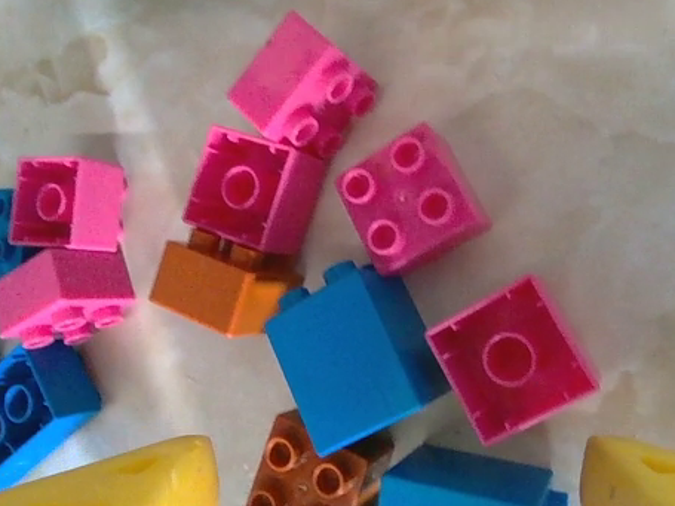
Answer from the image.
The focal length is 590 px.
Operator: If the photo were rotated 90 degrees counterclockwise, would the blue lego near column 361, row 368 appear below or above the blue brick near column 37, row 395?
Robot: Above
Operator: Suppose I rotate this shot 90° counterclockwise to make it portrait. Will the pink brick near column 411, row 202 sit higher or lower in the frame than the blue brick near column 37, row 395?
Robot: Higher
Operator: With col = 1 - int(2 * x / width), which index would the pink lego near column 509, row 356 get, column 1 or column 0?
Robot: Column 0
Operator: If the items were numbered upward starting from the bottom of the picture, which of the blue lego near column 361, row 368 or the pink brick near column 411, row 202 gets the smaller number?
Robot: The blue lego
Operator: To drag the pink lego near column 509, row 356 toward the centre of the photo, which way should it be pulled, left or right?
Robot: Left
